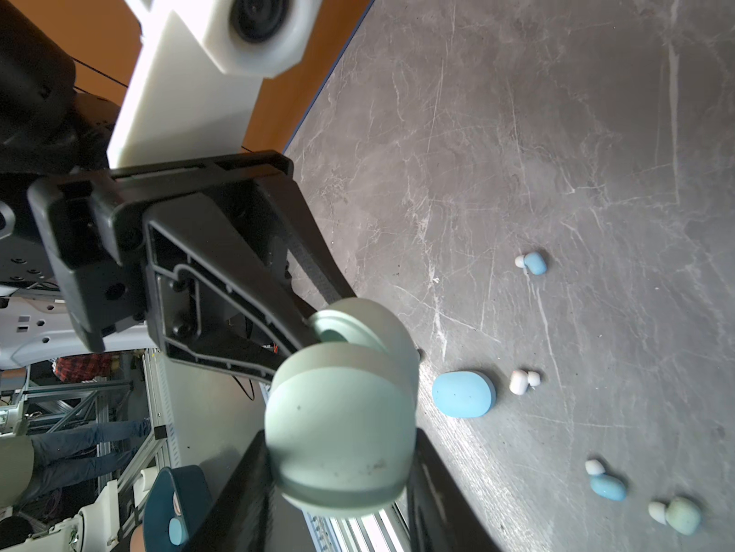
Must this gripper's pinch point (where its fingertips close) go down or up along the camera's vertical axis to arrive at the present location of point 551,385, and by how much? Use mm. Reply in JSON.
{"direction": "down", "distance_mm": 44}

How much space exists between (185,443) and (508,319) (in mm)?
702

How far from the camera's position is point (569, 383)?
0.291 metres

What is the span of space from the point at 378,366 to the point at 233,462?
60.8 cm

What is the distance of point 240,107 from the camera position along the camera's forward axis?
111 mm

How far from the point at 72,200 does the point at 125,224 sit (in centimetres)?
1.8

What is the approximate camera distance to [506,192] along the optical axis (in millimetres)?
342

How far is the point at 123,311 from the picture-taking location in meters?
0.110

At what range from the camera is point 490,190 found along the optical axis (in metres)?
0.352

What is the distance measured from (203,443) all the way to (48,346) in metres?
0.389

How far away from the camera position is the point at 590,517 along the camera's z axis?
0.272m

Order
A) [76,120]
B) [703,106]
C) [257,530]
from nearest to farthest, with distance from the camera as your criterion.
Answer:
[257,530]
[76,120]
[703,106]

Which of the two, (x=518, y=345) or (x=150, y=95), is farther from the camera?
(x=518, y=345)

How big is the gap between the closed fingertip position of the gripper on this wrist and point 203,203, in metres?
0.083

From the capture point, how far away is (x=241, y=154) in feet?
0.432

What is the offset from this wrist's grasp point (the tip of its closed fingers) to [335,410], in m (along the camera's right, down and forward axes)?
(0.001, -0.017, -0.019)

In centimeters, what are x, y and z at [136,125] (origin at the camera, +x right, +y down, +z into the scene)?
(-7.3, -4.5, 9.1)

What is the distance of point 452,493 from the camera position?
70mm

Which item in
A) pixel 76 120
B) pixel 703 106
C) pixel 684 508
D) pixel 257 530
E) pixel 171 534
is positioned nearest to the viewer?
pixel 257 530

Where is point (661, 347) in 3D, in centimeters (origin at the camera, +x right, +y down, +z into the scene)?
(22.6, 5.1, 26.1)

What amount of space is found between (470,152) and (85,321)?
379 millimetres

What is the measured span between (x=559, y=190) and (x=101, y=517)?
1.161 meters

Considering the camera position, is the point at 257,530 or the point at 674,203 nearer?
the point at 257,530

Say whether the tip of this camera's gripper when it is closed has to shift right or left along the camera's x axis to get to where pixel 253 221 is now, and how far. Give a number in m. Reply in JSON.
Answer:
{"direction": "left", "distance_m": 0.039}

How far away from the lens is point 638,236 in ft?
0.909

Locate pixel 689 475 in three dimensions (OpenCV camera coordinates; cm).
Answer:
(22.8, 13.3, 24.6)
